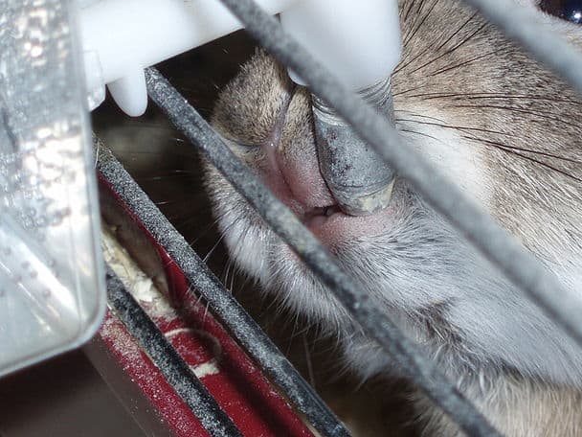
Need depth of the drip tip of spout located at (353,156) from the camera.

0.221 m

